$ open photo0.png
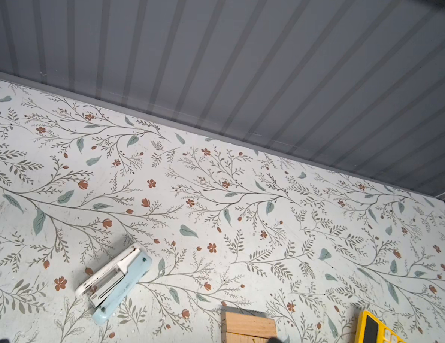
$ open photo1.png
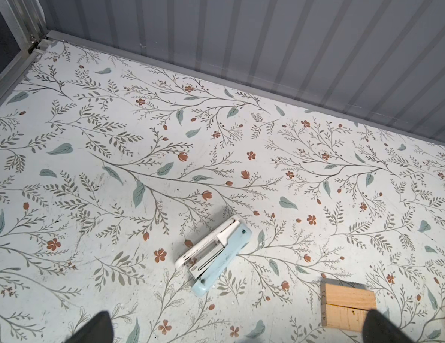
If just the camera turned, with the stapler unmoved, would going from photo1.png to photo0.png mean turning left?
no

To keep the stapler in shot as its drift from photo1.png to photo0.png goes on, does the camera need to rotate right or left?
left

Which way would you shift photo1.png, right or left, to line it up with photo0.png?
left

